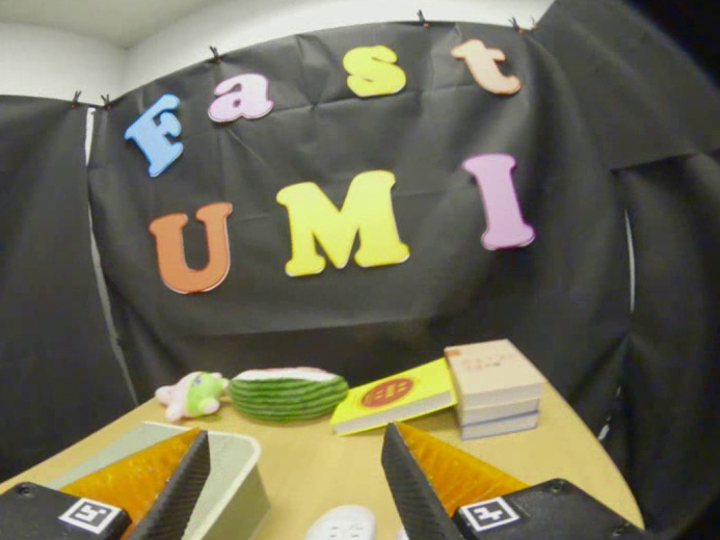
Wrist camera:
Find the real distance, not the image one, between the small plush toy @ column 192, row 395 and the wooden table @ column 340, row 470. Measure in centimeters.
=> 52.6 centimeters.
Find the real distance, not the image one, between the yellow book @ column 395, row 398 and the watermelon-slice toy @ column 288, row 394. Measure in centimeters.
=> 24.3 centimeters.
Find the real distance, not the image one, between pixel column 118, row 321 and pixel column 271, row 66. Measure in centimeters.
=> 148.6 centimeters.
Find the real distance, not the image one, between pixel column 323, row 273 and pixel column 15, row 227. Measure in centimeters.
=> 133.4 centimeters.
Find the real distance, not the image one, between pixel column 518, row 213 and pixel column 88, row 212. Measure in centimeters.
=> 187.1 centimeters.
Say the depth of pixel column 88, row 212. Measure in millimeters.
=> 1299 millimeters.
